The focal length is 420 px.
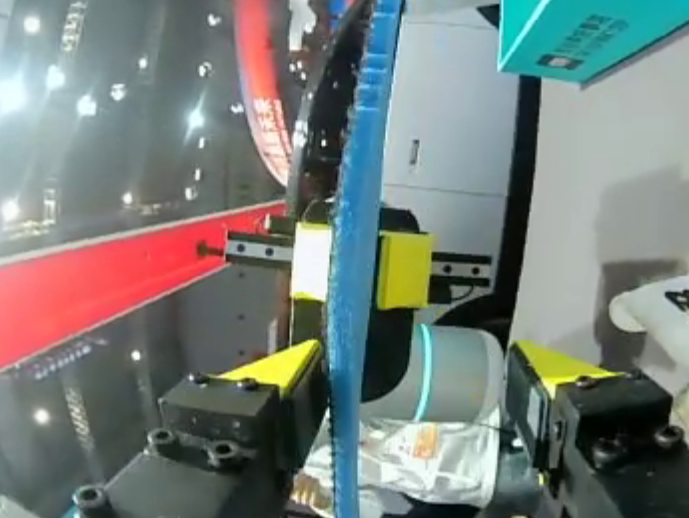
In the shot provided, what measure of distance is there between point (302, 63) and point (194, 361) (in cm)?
449.4

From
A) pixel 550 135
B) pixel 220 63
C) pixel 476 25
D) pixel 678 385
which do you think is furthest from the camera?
pixel 220 63

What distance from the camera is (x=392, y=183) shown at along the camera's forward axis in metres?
2.551

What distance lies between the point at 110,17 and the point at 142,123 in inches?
55.72

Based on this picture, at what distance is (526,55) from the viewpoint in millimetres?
456

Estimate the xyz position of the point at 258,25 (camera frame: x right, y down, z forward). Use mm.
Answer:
(-1309, -3153, 5168)

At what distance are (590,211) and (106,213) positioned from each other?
531.0 cm

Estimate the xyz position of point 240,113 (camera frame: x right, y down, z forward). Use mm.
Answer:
(-1474, -1932, 5456)

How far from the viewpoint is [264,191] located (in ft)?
18.556

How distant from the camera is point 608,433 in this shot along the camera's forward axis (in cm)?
6.5

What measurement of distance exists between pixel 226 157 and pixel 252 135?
19.10 inches

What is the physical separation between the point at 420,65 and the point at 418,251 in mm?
2568

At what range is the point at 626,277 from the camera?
39.5cm

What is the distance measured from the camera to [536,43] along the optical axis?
1.325 ft

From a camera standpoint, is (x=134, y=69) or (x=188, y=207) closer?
(x=134, y=69)

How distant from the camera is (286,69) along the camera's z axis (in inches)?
207.11

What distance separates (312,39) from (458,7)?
5.084 metres

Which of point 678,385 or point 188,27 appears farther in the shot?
point 188,27

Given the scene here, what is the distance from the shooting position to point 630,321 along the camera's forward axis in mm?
102

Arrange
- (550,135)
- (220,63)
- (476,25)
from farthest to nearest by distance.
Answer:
(220,63) → (476,25) → (550,135)

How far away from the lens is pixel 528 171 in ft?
7.889

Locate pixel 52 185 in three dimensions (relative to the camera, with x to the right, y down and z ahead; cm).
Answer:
(-339.5, -66.2, 398.1)
